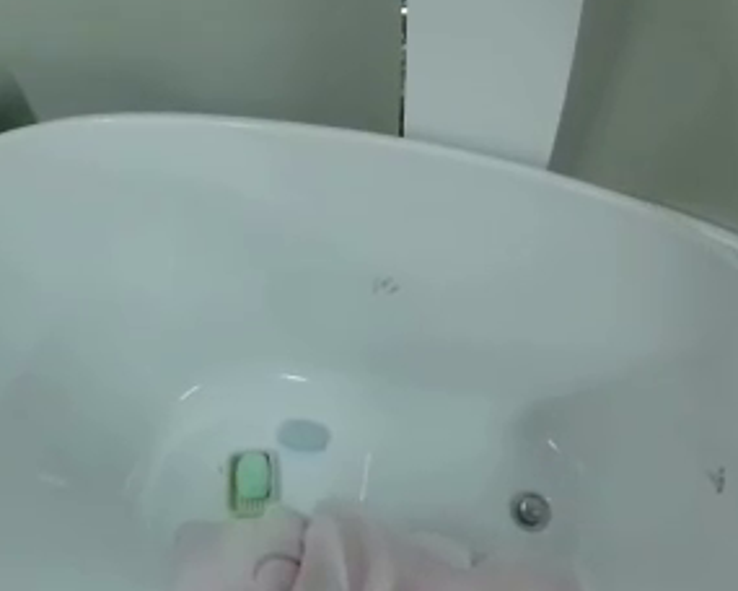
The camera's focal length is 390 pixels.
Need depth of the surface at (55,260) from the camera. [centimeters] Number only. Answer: 57.1
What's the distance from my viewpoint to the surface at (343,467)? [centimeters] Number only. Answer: 66.9
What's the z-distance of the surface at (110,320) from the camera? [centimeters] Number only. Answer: 64.6
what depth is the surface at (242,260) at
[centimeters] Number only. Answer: 67.2
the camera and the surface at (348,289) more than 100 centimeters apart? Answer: no
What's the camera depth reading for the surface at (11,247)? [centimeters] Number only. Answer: 51.2
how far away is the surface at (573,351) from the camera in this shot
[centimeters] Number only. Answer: 64.8
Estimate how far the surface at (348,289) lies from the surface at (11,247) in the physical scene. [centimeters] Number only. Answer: 57.9
